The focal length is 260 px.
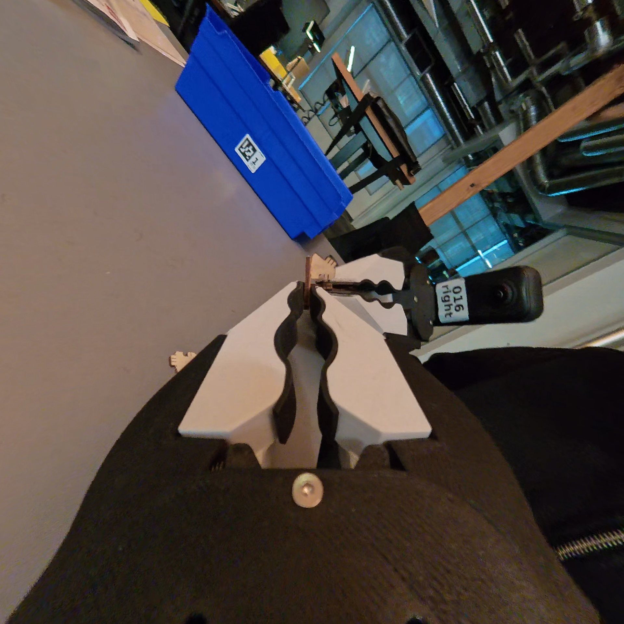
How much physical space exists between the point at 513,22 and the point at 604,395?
4.88 metres

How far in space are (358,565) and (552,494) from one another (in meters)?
0.24

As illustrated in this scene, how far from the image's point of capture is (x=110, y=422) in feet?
0.38

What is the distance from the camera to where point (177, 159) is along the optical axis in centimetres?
27.6

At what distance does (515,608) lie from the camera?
0.124 ft

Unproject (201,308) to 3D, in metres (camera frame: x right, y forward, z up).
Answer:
(-0.081, 0.191, 0.002)

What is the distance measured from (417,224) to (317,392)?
8.041ft

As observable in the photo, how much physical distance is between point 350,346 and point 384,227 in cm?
239.3

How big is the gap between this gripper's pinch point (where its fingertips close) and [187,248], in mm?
124

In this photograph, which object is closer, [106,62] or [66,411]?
[66,411]

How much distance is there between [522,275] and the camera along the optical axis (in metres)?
0.20

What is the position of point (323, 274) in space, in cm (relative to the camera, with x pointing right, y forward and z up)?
(0.6, 14.8, 2.1)

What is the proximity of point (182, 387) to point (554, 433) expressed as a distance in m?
0.30

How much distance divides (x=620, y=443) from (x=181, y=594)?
1.003ft

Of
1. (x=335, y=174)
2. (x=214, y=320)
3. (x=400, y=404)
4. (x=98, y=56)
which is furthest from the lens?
(x=335, y=174)

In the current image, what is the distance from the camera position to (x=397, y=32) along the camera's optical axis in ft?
15.19

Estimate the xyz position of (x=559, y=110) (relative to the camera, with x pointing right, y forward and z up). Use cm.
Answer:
(198.4, 210.2, 161.4)

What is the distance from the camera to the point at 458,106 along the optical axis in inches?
185.89

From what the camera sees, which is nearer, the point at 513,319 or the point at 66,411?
the point at 66,411

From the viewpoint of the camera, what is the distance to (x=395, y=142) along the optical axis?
1.41 meters

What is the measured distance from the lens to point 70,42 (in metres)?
0.24

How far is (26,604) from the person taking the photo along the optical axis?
4.1 cm

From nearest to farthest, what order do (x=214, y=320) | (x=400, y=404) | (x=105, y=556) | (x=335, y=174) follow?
(x=105, y=556)
(x=400, y=404)
(x=214, y=320)
(x=335, y=174)

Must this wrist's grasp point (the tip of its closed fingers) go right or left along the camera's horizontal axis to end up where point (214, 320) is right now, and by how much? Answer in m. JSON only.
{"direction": "left", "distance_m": 0.073}

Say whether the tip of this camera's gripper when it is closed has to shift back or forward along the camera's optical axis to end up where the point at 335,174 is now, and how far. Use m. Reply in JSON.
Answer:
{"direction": "forward", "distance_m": 0.394}

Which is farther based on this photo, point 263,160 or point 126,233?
point 263,160

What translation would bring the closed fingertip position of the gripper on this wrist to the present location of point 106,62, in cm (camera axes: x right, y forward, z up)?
(-20.8, 11.3, 23.9)
